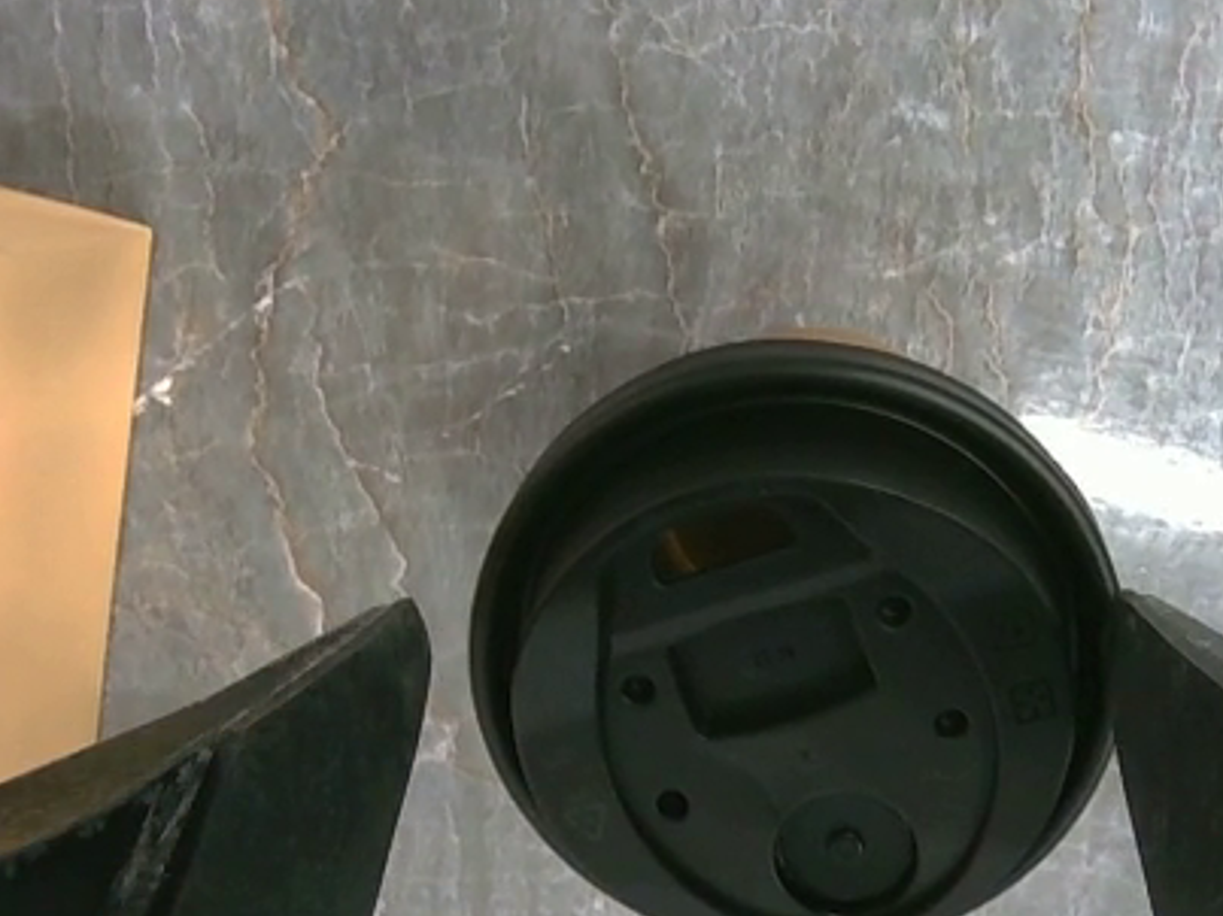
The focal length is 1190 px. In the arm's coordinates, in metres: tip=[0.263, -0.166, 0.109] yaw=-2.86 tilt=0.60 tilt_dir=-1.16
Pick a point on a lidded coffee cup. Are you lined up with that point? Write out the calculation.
Lidded coffee cup: pixel (790, 687)
Spot straight below the gripper: (762, 625)
Offset right in the picture ≈ 0.004 m
Offset up in the picture ≈ -0.007 m
Picture right, in the arm's axes = (cos(yaw), sin(yaw)) = (cos(-2.86), sin(-2.86)) = (-0.961, -0.278)
Picture up, in the arm's axes = (-sin(yaw), cos(yaw)) = (0.278, -0.961)
Move = offset right × picture right + offset up × picture up = 0.004 × (-0.961, -0.278) + (-0.007) × (0.278, -0.961) = (-0.006, 0.006) m
New position = tip + move = (0.263, -0.166) + (-0.006, 0.006) = (0.257, -0.160) m
Distance to move = √((-0.006)² + 0.006²) = 0.008 m
Lined up (within 0.02 m)? 0.008 < 0.02, so yes
